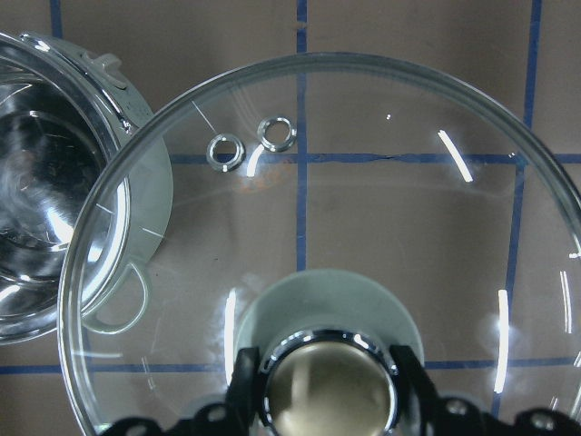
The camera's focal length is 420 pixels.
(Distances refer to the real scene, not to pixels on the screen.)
Input: How far is point [47, 78] to point [290, 313]? No need to be exact.
Output: ~264 mm
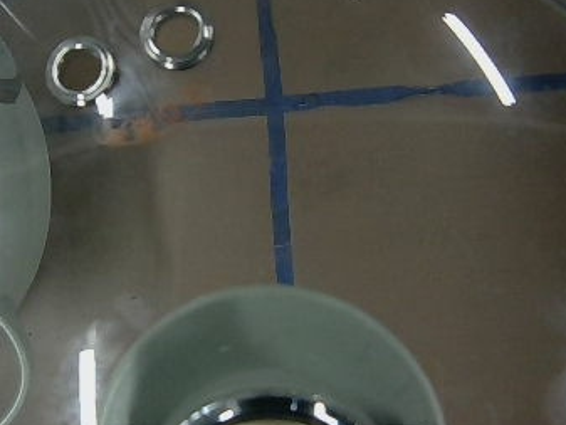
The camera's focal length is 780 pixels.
Input: How far is point [372, 212] to point [457, 200]? No need to be exact.
Output: ~50 mm
